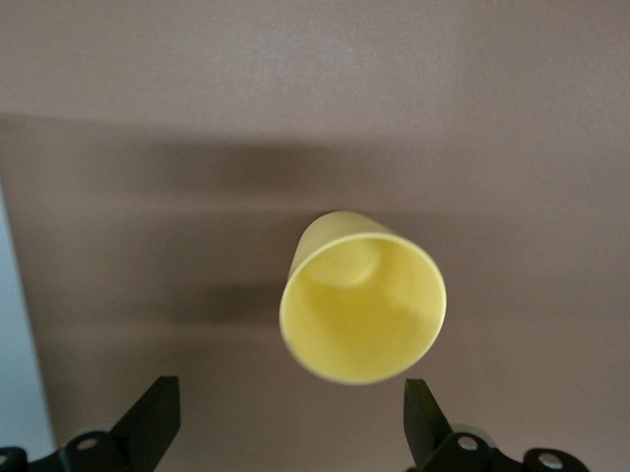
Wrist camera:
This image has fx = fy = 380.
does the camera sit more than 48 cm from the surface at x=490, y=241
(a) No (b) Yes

a

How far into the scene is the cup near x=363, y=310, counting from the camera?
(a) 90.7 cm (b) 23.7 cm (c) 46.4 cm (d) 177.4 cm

b

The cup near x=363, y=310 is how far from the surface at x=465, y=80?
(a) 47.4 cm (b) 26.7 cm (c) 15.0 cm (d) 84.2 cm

c

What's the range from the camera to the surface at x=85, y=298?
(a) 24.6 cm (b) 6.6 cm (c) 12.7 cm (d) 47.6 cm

a

